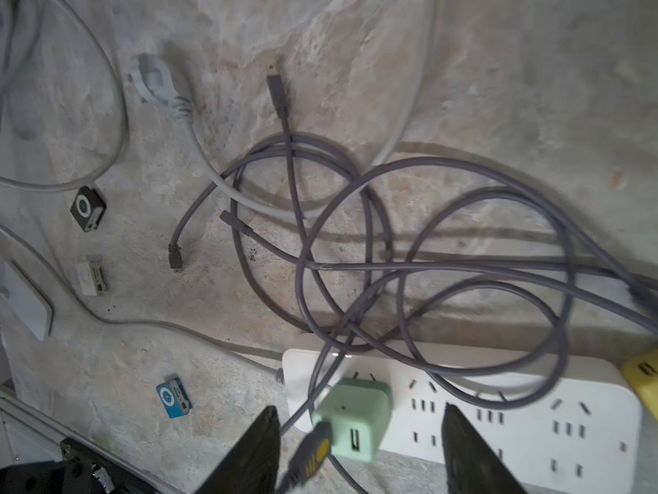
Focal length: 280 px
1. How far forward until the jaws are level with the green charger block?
64 millimeters
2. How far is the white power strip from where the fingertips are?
155 millimeters
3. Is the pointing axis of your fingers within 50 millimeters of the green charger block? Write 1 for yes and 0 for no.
0
